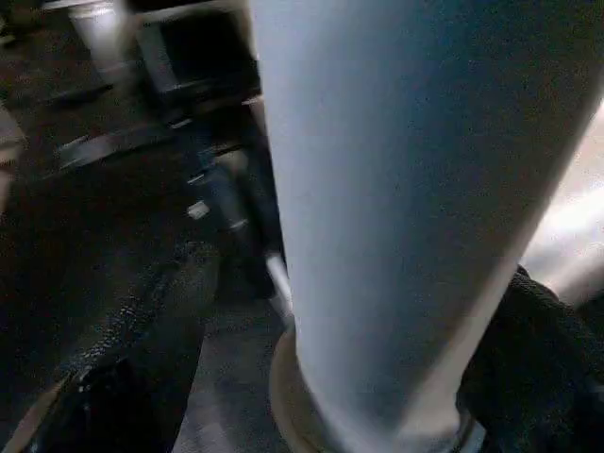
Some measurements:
Q: depth of point x=28, y=399
A: The depth is 7.2 in.
Q: Looking from the camera, how much further away is point x=65, y=176 than point x=267, y=300?
A: Around 4.3 in deeper.
Q: How far off is point x=227, y=285 from whoever took this picture?
A: Roughly 8.5 in.
Q: I'd like to know the distance between point x=258, y=308 and point x=28, y=399.
A: I get 4.8 in.
